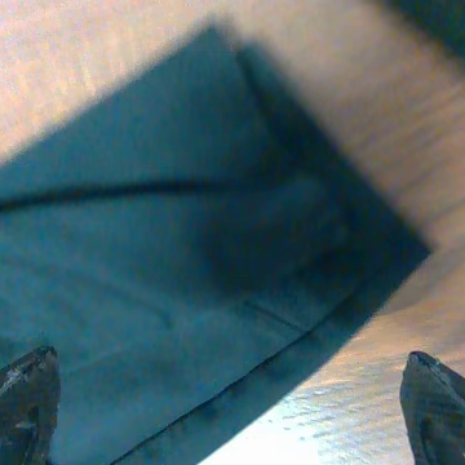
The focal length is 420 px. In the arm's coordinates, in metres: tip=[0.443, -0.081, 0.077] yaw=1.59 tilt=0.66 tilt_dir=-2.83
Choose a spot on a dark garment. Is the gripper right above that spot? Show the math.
Dark garment: pixel (171, 238)
Spot straight below the gripper: (275, 352)
Offset right in the image ≈ -0.046 m
Offset up in the image ≈ 0.049 m
Image right, in the arm's axes = (cos(yaw), sin(yaw)) = (cos(1.59), sin(1.59)) = (-0.019, 1.000)
Image up, in the arm's axes = (-sin(yaw), cos(yaw)) = (-1.000, -0.019)
Move = offset right * image right + offset up * image up = -0.046 * (-0.019, 1.000) + 0.049 * (-1.000, -0.019) = (-0.048, -0.047) m
New position = tip + move = (0.443, -0.081) + (-0.048, -0.047) = (0.395, -0.128) m
Length of the move = sqrt((-0.048)^2 + (-0.047)^2) = 0.067 m
Lined up (within 0.02 m)? 0.067 >= 0.02, so no
